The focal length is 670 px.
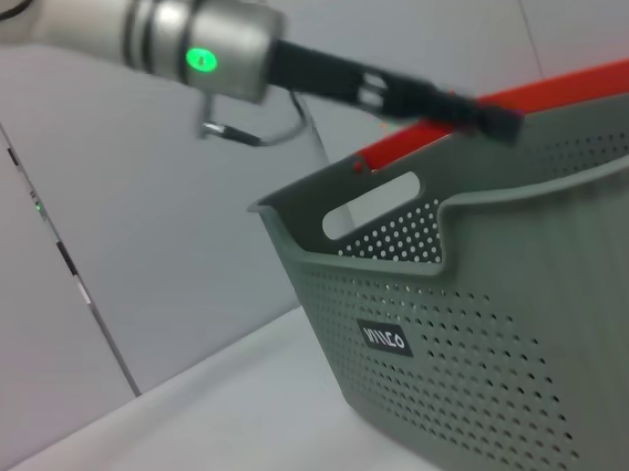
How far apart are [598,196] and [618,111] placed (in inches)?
11.34

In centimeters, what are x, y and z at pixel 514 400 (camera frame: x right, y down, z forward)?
(10.1, 8.4, 34.2)

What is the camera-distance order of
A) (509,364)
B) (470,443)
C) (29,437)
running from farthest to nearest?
(29,437), (470,443), (509,364)

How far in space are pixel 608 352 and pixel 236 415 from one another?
1.481ft

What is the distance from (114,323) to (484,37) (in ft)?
1.759

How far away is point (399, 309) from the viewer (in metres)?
0.394

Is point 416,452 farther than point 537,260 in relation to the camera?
Yes

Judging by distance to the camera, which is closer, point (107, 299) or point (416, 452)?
point (416, 452)

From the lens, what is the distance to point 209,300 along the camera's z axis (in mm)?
871

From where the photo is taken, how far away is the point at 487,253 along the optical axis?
11.87 inches

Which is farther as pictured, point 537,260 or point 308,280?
point 308,280

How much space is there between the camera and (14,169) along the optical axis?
78.0 centimetres

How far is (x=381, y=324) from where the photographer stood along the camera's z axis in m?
0.423

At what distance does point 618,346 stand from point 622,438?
0.046 meters

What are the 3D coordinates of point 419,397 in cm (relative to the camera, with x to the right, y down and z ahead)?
(6.6, 10.3, 42.5)

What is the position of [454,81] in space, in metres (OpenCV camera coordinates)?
(0.139, -0.154, 0.669)

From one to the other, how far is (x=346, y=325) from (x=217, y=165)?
0.450 metres

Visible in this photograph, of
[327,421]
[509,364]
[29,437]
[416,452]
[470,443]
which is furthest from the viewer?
[29,437]

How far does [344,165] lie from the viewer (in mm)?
610

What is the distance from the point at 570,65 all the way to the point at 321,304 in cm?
28.2

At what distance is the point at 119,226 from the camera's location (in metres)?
0.825

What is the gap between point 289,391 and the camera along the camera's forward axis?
666mm

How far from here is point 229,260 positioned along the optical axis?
0.881 metres
